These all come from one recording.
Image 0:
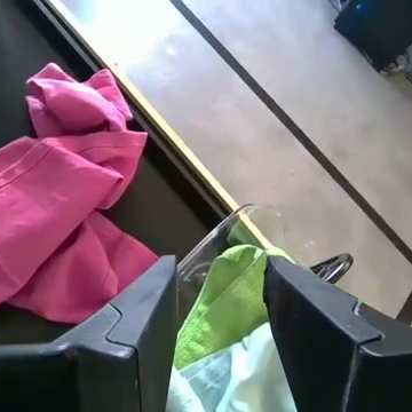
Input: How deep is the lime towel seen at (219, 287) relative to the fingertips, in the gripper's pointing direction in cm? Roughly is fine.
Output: Approx. 20 cm.
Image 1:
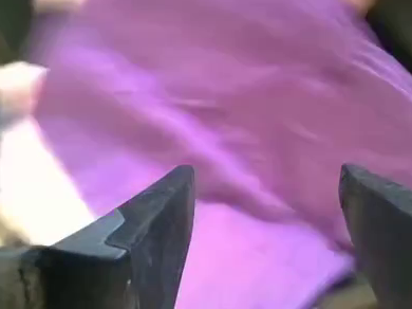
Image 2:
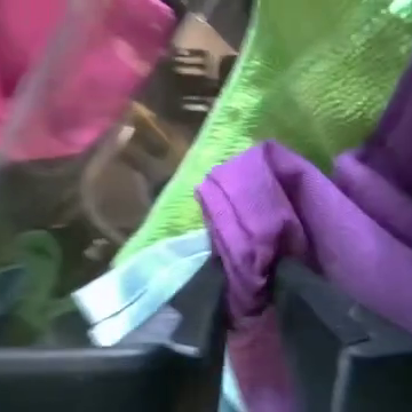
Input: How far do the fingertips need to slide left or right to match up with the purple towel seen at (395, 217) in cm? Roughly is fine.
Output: About 4 cm right, I think.
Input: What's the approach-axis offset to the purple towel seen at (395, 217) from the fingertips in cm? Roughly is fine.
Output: About 1 cm along the axis.
